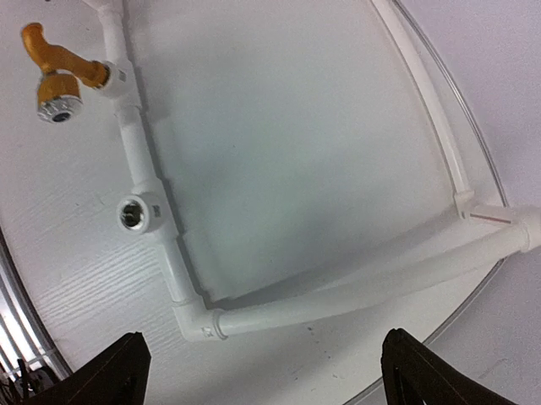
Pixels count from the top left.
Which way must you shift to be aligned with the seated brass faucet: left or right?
Left, no doubt.

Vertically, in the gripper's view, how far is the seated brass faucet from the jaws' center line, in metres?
Estimate: 0.08m up.

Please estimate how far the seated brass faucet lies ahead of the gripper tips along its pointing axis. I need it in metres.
0.13m more.

